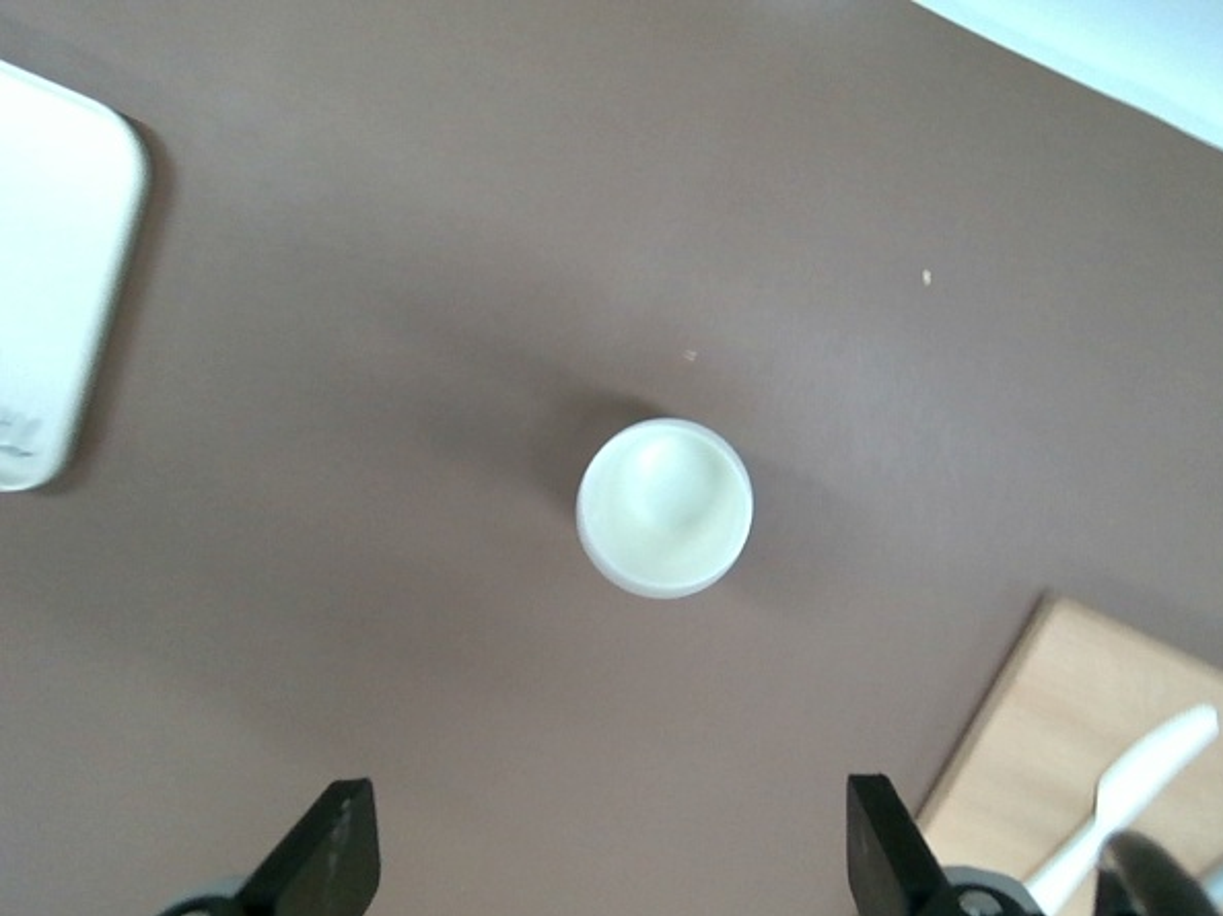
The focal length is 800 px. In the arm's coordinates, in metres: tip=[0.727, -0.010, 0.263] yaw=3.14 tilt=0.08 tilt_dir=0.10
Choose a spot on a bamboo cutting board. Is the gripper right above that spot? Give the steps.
Bamboo cutting board: pixel (1086, 684)
Where the gripper would land: (678, 545)
Offset right in the picture ≈ 0.216 m
Offset up in the picture ≈ -0.076 m
Picture right, in the arm's axes = (cos(yaw), sin(yaw)) = (cos(3.14), sin(3.14)) = (-1.000, 0.002)
Picture up, in the arm's axes = (-sin(yaw), cos(yaw)) = (-0.002, -1.000)
Move = offset right × picture right + offset up × picture up = 0.216 × (-1.000, 0.002) + (-0.076) × (-0.002, -1.000) = (-0.216, 0.076) m
New position = tip + move = (0.727, -0.010) + (-0.216, 0.076) = (0.511, 0.066) m
Length of the move = √((-0.216)² + 0.076²) = 0.229 m
Lined up (within 0.02 m)? 0.229 ≥ 0.02, so no
